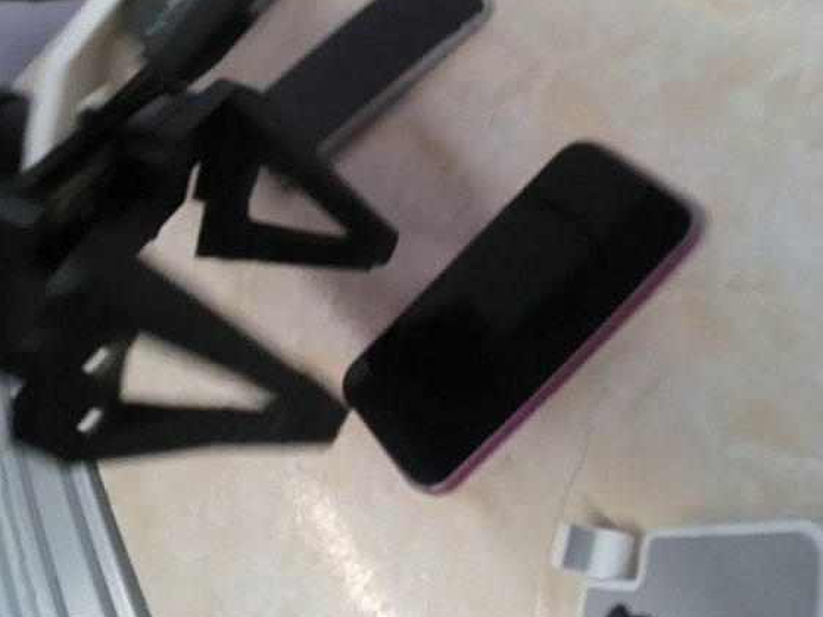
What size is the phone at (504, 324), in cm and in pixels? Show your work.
Actual size ≈ 14.6 cm
Edge pixels: (384, 448), (647, 178)
Apparent size = √((647 - 384)² + (448 - 178)²) = 377 px
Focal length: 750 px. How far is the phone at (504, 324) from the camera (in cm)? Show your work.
Depth = focal length × actual size / apparent size = 750 × 14.6 / 377 = 29.0 cm
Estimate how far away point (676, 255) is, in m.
0.258
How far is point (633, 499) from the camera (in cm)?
23.6
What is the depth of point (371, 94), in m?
0.381
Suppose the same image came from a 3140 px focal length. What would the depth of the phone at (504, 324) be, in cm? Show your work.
Depth = focal length × actual size / apparent size = 3140 × 14.6 / 377 = 121.6 cm
